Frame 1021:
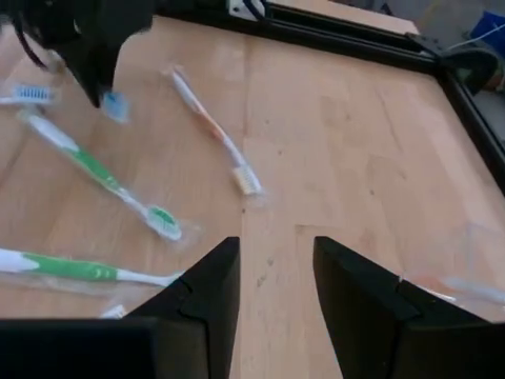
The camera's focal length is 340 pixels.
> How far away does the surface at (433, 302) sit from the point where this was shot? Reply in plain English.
It's about 6.5 centimeters away.
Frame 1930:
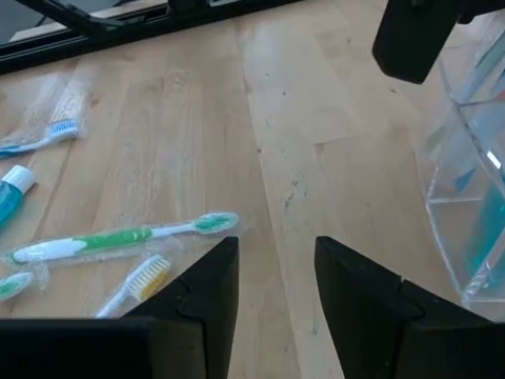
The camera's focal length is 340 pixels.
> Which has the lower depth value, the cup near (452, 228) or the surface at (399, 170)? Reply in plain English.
The cup near (452, 228) is nearer the lens.
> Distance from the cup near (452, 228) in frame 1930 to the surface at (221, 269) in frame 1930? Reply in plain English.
Around 18.8 centimeters, point to point.
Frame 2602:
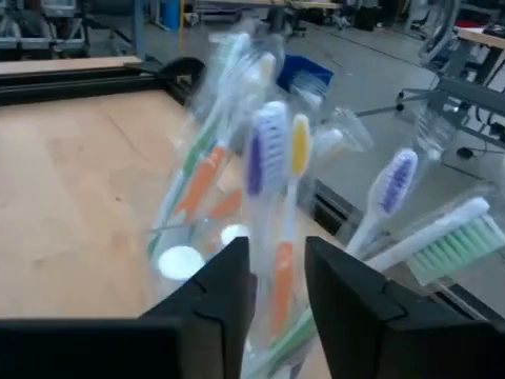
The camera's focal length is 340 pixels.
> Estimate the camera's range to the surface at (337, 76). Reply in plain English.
It's about 354.0 centimeters away.
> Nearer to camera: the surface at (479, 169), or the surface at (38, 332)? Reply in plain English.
It looks like the surface at (38, 332) is nearer.
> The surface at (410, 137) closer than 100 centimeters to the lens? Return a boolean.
false
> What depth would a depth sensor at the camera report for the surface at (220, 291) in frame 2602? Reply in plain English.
Estimated at 6.8 centimeters.
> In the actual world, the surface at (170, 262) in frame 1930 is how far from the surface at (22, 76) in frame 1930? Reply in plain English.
approx 44.9 centimeters
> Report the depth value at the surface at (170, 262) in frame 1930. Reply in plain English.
About 23.0 centimeters.
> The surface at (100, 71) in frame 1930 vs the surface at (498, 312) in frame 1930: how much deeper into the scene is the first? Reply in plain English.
That's about 28.4 centimeters.
